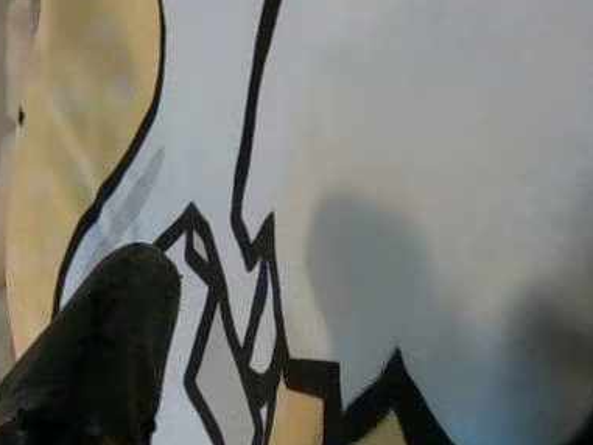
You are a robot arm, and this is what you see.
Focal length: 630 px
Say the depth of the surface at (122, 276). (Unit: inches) 4 inches
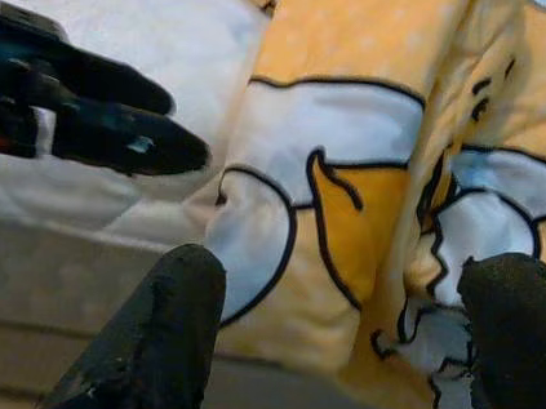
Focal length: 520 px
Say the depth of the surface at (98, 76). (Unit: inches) 11 inches
